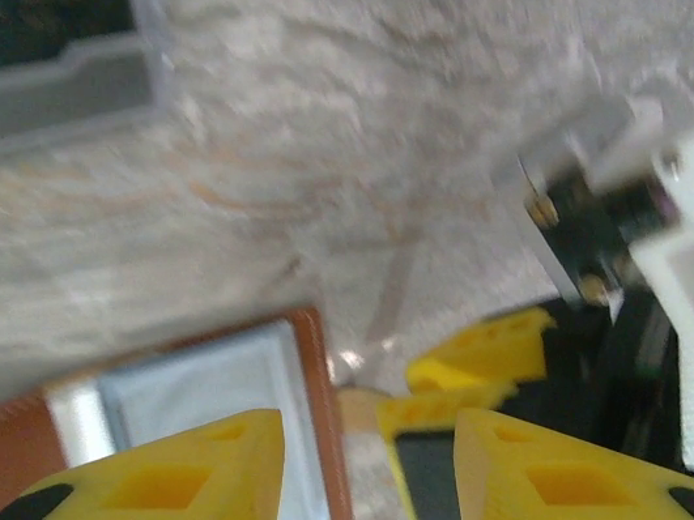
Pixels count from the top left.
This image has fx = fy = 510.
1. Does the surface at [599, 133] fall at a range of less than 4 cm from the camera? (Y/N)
N
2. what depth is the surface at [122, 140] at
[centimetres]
18
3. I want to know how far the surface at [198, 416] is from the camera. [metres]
0.19
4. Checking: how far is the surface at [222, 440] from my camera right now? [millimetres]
78
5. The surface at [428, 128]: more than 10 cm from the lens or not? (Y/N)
Y
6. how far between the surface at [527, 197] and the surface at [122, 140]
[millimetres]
137
